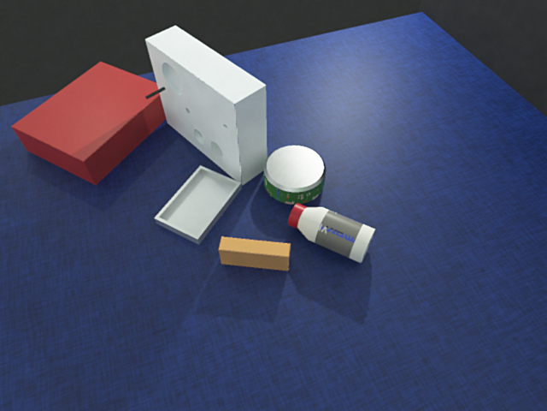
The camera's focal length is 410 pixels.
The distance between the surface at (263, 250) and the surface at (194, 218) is 5 in.
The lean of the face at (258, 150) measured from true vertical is 0 degrees.
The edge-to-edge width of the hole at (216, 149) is 1 in.
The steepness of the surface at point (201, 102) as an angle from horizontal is 90 degrees.
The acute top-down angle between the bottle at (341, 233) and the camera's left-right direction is 28 degrees.
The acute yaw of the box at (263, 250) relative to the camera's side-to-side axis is 7 degrees.
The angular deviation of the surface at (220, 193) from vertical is 90 degrees.
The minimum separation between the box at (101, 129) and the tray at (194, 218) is 5 in.
